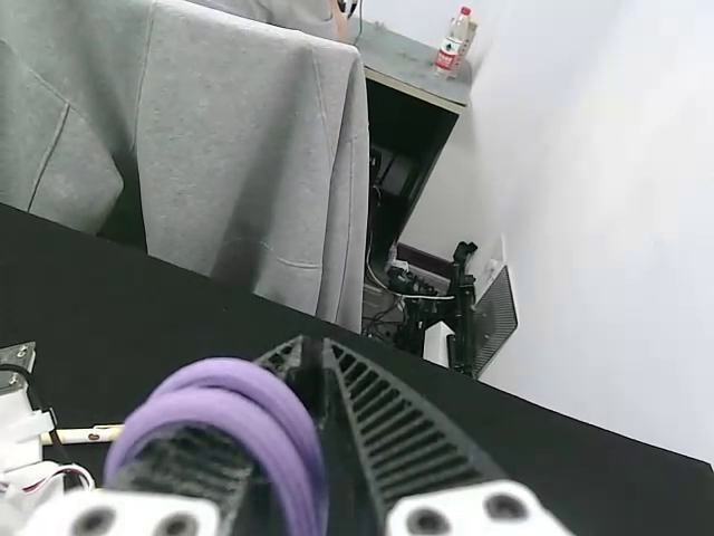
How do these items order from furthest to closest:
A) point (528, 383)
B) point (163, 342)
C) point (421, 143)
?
point (421, 143)
point (528, 383)
point (163, 342)

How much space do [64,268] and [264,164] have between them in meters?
0.268

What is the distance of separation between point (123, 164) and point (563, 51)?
4.266 ft

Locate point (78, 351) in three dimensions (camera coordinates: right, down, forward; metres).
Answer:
(-0.251, 0.081, 0.468)

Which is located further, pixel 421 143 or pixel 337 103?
pixel 421 143

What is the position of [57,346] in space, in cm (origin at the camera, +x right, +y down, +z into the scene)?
(-26.8, 7.7, 46.5)

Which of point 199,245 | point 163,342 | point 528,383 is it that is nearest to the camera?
point 163,342

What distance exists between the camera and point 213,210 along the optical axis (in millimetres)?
679

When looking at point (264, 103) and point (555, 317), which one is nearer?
point (264, 103)

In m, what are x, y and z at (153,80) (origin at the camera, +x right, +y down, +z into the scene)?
(-0.227, -0.210, 0.584)

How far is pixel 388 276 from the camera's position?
68.48 inches

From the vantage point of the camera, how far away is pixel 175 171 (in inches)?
25.26

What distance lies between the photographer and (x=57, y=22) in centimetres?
55.6

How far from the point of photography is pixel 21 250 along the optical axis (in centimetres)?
53.9

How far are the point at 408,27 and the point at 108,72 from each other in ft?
4.677

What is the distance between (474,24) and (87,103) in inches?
53.46

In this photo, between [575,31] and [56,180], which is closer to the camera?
[56,180]

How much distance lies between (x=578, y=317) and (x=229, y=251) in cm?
69.3

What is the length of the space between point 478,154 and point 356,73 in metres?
1.179

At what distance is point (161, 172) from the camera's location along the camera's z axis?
64.1cm

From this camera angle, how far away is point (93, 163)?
63.9 centimetres

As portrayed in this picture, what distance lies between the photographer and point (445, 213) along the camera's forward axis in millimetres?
1847

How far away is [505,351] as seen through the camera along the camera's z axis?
124.9cm
